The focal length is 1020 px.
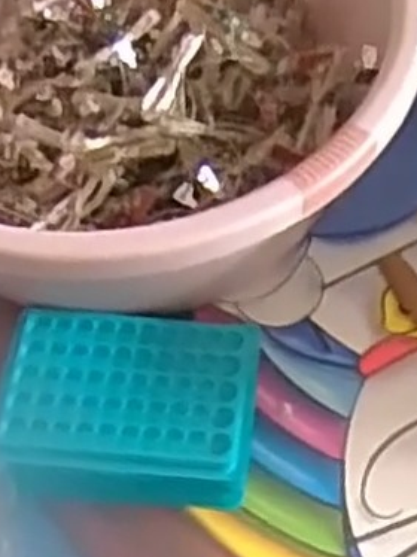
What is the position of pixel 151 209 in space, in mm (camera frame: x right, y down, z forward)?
(-31, -37, 564)

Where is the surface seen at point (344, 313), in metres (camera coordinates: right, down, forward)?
(0.079, 0.021, 0.592)

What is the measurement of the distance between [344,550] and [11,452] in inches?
6.95

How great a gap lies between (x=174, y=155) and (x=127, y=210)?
0.042 m

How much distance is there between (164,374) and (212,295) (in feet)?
0.278

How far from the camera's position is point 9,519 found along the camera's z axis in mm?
506

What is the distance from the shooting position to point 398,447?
21.42 inches

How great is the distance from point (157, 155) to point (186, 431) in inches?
6.15

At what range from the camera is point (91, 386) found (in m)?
0.528

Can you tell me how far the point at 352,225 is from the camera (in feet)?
2.062

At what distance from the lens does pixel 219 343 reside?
0.536 metres

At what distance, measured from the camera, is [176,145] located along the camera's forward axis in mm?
574

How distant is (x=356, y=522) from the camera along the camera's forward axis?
517 mm

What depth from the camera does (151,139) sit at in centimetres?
57.1

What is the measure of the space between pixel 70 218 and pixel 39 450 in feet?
0.417

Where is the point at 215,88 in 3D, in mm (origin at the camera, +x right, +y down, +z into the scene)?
(4, -106, 595)

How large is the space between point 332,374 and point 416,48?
177 mm

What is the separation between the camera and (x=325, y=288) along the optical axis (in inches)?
23.81
